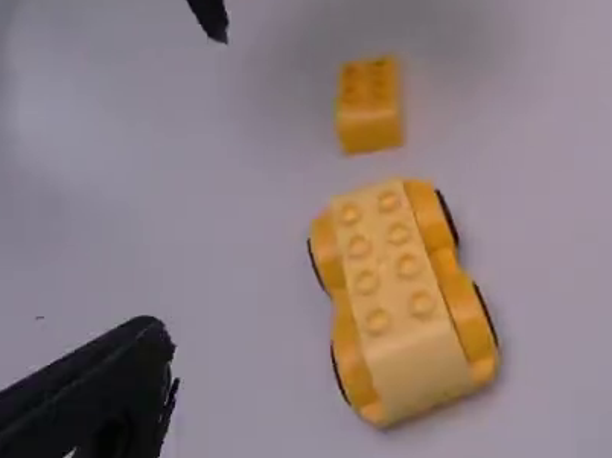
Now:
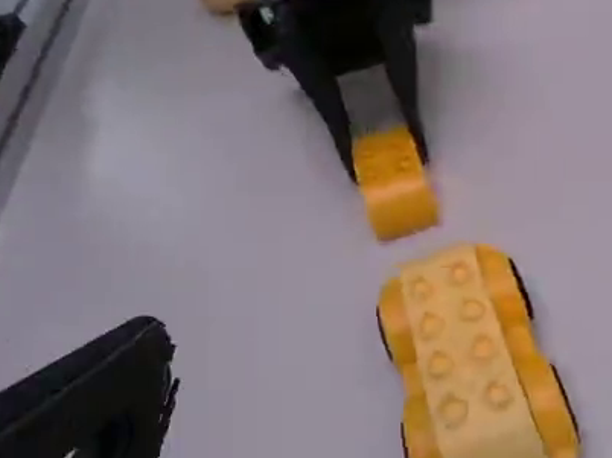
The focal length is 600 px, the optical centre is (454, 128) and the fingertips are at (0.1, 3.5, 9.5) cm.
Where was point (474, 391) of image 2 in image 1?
[399, 303]
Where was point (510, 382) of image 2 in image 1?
[434, 296]
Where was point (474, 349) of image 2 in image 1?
[399, 267]
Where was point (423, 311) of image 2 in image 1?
[352, 234]
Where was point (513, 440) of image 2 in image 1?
[435, 346]
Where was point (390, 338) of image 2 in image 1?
[320, 265]
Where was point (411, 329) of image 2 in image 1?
[340, 251]
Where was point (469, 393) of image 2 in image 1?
[394, 305]
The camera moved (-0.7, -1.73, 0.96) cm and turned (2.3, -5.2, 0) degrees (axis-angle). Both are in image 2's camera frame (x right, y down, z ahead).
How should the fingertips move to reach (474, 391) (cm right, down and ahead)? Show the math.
Match in image 1: (399, 303)
Lens distortion: small
Without the rotation = (399, 303) rotated by (-2.3, 5.2, 0) degrees = (453, 329)
Disparity in y = 329 - 391 = -62 px
Pixels from centre = 329 - 128 = 201 px
Depth = (focal length × move down - pixels from centre × move ahead) / disparity = (600 × (-1.73) - 201 × 0.96) / (-62) = (-1038 - 192.96) / (-62) = -1230.96 / (-62) = 19.9 cm
Right of the camera = (x - centre x) × depth / focal length = (474 - 454) × 19.9 / 600 = 0.7 cm
Down from the camera = (y - centre y) × depth / focal length = (391 - 128) × 19.9 / 600 = 8.7 cm
From the fingertips = (right, down, depth) - fingertips = (0.7, 8.7, 19.9) - (0.1, 3.5, 9.5) = (0.6, 5.2, 10.4) cm
If I closed now, would that point be between the fingertips? no
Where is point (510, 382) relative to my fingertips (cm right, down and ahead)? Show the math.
Match in image 1: (434, 296)
Lens distortion: small
Without the rotation = (434, 296) rotated by (-2.3, 5.2, 0) degrees = (489, 322)
Disparity in y = 322 - 382 = -60 px
Pixels from centre = 322 - 128 = 194 px
Depth = (focal length × move down - pixels from centre × move ahead) / disparity = (600 × (-1.73) - 194 × 0.96) / (-60) = (-1038 - 186.24) / (-60) = -1224.24 / (-60) = 20.4 cm
Right of the camera = (x - centre x) × depth / focal length = (510 - 454) × 20.4 / 600 = 1.9 cm
Down from the camera = (y - centre y) × depth / focal length = (382 - 128) × 20.4 / 600 = 8.6 cm
From the fingertips = (right, down, depth) - fingertips = (1.9, 8.6, 20.4) - (0.1, 3.5, 9.5) = (1.8, 5.1, 10.9) cm
If I closed now, would that point be between the fingertips? no
